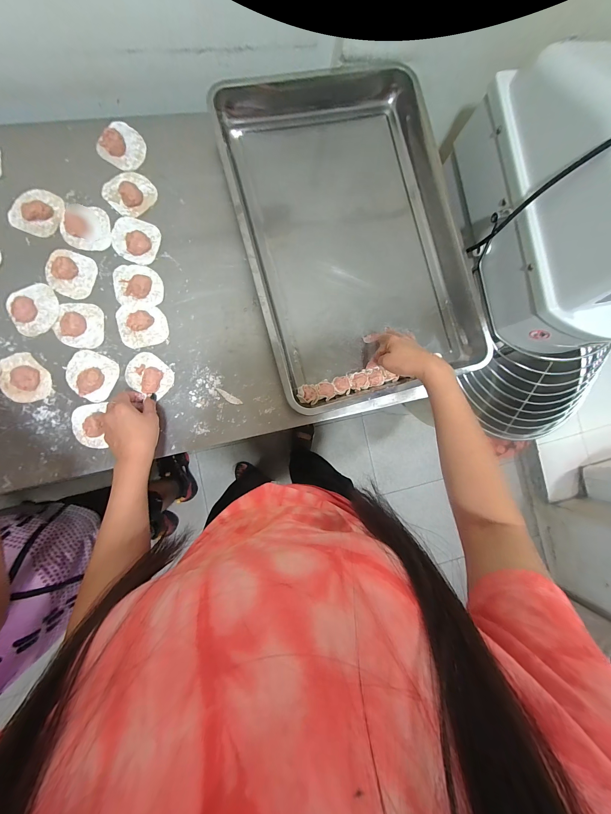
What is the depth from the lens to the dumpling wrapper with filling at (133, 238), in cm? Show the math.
Edges: (111, 241), (161, 241)
Real size across the view ≈ 8.6 cm
Apparent size = 161 − 111 = 50 px
Focal length ≈ 280 px
Distance = focal length × real size / apparent size = 280 × 8.6 / 50 = 48.2 cm
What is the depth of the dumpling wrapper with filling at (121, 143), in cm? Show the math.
Edges: (101, 133), (145, 160)
Real size across the view ≈ 9.0 cm
Apparent size = √((145 − 101)² + (160 − 133)²) = 52 px
Distance = focal length × real size / apparent size = 280 × 9.0 / 52 = 48.5 cm
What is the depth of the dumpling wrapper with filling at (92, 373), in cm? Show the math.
Edges: (67, 363), (114, 387)
Real size across the view ≈ 8.6 cm
Apparent size = √((114 − 67)² + (387 − 363)²) = 53 px
Distance = focal length × real size / apparent size = 280 × 8.6 / 53 = 45.4 cm
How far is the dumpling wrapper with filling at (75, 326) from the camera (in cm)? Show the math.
Edges: (53, 327), (104, 327)
Real size across the view ≈ 8.5 cm
Apparent size = 104 − 53 = 51 px
Distance = focal length × real size / apparent size = 280 × 8.5 / 51 = 46.7 cm
